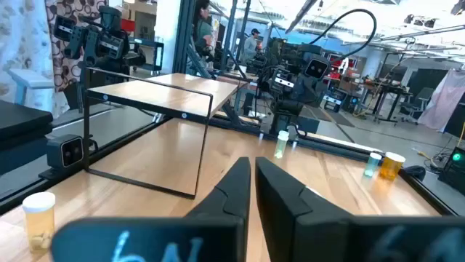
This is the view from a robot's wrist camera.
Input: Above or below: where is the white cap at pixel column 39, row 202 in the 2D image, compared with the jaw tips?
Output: Below
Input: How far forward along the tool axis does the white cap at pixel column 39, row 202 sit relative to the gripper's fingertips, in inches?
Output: 4.2 in
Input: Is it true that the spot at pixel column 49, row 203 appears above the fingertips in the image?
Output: No
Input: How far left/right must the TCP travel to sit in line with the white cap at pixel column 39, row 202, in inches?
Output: Left 8.4 in
